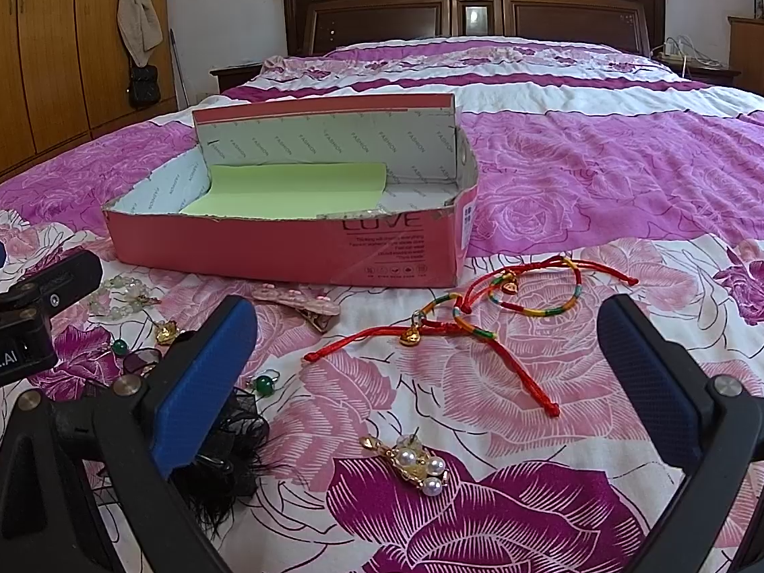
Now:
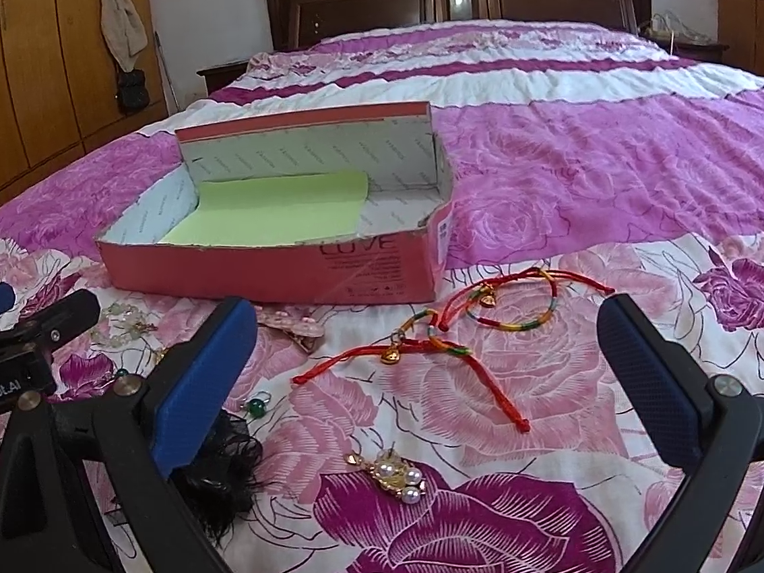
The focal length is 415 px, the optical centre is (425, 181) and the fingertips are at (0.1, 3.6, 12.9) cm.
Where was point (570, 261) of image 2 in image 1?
[592, 253]
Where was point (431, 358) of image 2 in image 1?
[453, 342]
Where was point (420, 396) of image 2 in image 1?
[442, 381]
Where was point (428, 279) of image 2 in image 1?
[450, 262]
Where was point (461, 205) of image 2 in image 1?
[481, 199]
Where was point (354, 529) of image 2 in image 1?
[370, 522]
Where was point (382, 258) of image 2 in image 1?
[406, 237]
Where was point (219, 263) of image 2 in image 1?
[233, 235]
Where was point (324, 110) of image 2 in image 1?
[348, 97]
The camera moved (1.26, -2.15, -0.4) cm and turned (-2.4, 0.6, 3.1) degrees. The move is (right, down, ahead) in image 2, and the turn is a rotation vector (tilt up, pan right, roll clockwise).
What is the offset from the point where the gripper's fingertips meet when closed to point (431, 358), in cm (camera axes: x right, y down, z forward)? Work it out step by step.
Same point in image 1: (453, 342)
Lens distortion: too large to triangulate
Depth ~ 20.0 cm
Right of the camera ~ 0.3 cm
Down from the camera ~ 9.1 cm
Offset = (right, down, depth) - fingertips = (0.3, 9.1, 20.0) - (0.1, 3.6, 12.9) = (0.2, 5.5, 7.1) cm
Would closing now pinch that exact spot? no
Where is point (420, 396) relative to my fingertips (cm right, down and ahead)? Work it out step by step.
Same point in image 1: (442, 381)
Lens distortion: too large to triangulate
Depth ~ 17.8 cm
Right of the camera ~ -0.2 cm
Down from the camera ~ 10.2 cm
Offset = (right, down, depth) - fingertips = (-0.2, 10.2, 17.8) - (0.1, 3.6, 12.9) = (-0.3, 6.6, 4.9) cm
Would closing now pinch that exact spot? no
